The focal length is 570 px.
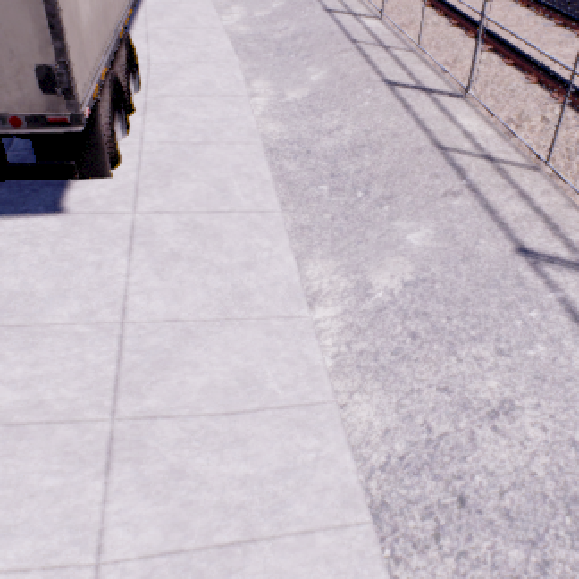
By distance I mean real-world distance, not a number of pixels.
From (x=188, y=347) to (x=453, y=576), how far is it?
1.95 metres

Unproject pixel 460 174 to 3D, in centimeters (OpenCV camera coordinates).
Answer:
(181, -124, 580)

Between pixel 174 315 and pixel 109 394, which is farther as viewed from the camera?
pixel 174 315

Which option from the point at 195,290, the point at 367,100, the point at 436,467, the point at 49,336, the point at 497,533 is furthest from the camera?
the point at 367,100

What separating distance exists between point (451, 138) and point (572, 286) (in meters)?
2.73

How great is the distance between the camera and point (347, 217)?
5.74m

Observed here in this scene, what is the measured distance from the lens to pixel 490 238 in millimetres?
4907

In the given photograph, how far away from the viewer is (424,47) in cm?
897

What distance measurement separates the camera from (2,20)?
12.0ft

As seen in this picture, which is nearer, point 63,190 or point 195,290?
point 195,290

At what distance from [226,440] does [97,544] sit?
746 millimetres

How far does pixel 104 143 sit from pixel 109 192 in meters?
0.43

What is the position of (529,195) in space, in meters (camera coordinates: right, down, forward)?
(2.42, -0.96, 5.47)

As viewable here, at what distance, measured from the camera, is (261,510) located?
2907 mm

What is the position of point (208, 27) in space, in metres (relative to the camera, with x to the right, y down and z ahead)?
(-1.33, -4.41, 9.26)

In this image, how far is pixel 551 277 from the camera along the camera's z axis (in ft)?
14.7

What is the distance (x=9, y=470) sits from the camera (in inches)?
122

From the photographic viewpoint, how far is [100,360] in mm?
3655

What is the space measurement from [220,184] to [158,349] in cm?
207

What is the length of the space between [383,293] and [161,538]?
2383 millimetres

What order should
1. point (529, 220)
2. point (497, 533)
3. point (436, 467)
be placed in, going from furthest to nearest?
point (529, 220) > point (436, 467) > point (497, 533)

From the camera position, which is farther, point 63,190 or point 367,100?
point 367,100

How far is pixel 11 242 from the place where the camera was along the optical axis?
181 inches
